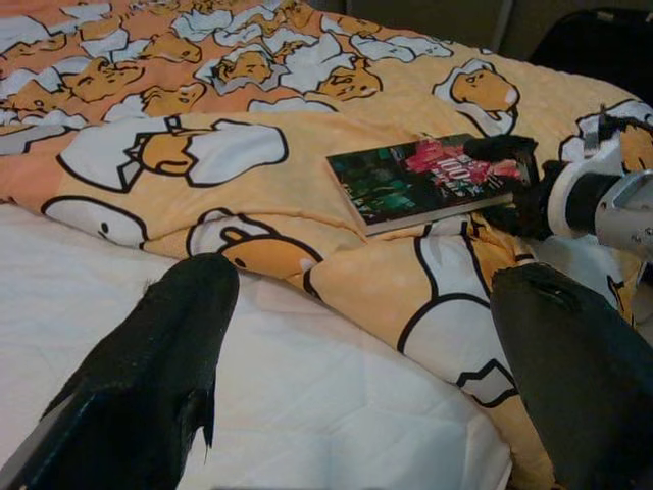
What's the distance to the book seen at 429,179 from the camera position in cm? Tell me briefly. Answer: Estimated at 45.6 cm.
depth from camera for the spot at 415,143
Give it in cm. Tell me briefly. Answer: Approximately 51.2 cm.
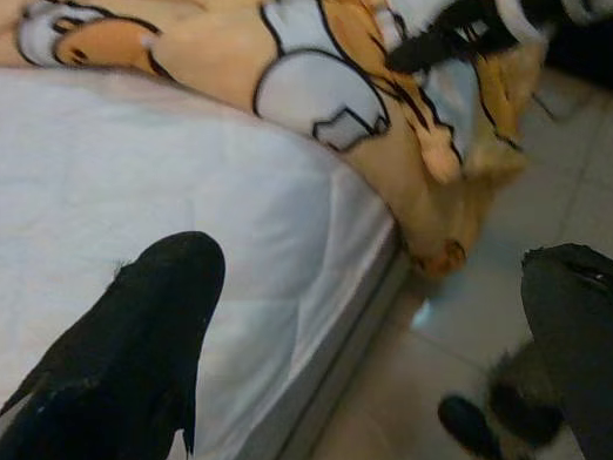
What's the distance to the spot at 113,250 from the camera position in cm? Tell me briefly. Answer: Estimated at 34.1 cm.
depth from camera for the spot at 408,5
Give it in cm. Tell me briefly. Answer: Approximately 42.7 cm.
